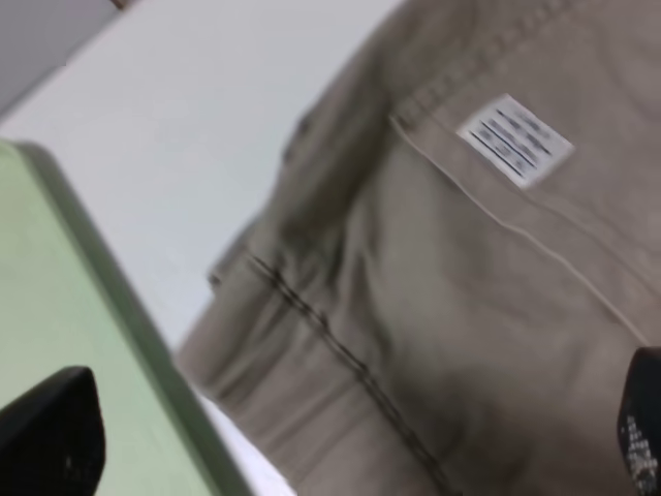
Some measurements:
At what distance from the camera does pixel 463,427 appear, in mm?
190 mm
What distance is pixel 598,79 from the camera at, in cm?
21.8 cm
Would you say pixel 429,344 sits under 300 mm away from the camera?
yes
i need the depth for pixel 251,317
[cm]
20.2 cm
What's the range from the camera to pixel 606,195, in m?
0.202 m
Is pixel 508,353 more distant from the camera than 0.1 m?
yes
